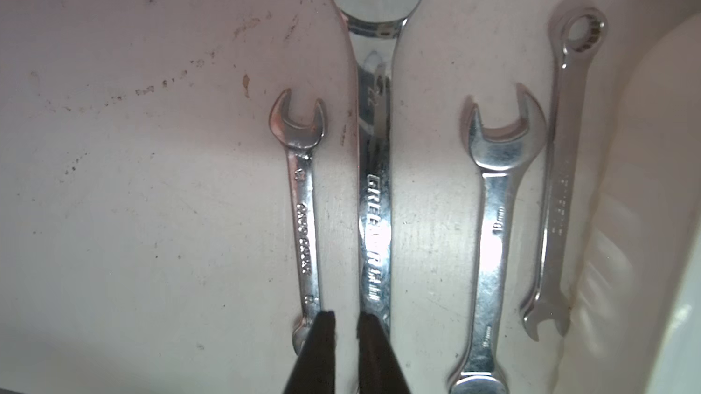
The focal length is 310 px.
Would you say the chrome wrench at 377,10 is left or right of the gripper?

Right!

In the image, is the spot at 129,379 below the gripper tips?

Yes.

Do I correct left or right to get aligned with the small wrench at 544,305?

Right for the small wrench at 544,305.

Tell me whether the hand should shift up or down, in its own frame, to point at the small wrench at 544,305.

To aim directly at the small wrench at 544,305, the end effector must shift, in its own frame, down.

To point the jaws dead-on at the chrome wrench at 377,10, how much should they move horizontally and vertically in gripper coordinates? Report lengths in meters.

Go 0.015 meters to the right and 0.079 meters up.

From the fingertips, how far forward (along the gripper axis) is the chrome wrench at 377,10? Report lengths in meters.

It's 0.094 meters.

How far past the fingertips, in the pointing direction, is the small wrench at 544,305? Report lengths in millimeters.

About 49 millimeters, forward only.

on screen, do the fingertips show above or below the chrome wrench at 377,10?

The fingertips appear below the chrome wrench at 377,10 in the image.

